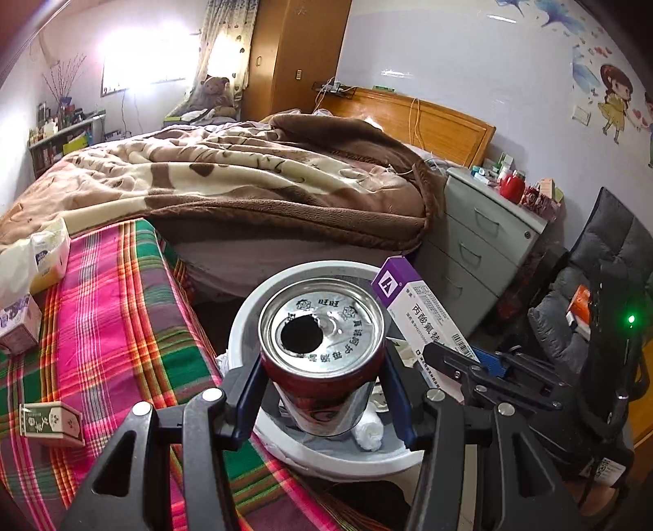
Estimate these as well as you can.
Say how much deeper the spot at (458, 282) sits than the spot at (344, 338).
30.1 inches
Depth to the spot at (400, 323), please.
7.9 inches
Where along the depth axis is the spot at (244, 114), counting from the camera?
77.6 inches
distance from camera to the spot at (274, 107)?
61.5 inches
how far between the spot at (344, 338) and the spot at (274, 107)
80.1 inches
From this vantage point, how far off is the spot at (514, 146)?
31.8 inches
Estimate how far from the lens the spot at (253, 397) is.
3.3 inches
